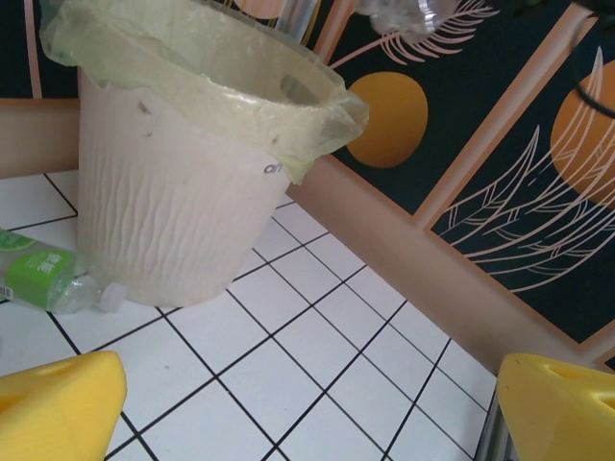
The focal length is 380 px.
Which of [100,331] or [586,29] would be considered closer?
[100,331]

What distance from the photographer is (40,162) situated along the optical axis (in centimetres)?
55.5

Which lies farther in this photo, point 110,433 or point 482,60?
point 482,60

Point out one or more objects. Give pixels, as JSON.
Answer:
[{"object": "pale yellow bag", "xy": [240, 86]}]

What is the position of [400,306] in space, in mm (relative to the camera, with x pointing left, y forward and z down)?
(-171, 686, 134)

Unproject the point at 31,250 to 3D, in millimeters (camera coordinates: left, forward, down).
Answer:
(285, 391, 18)

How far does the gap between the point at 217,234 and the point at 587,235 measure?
56.2 centimetres

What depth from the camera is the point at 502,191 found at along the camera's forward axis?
636 mm

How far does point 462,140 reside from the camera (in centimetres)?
65.0

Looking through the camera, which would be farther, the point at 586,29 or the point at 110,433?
the point at 586,29

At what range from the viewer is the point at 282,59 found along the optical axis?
498 mm

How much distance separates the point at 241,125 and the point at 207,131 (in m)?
0.029

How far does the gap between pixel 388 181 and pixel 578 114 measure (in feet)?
1.031

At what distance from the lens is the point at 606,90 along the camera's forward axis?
52.7 cm

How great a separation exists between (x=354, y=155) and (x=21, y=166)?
21.97 inches

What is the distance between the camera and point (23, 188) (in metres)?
0.518

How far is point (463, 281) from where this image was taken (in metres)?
0.712

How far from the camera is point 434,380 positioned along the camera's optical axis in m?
0.582
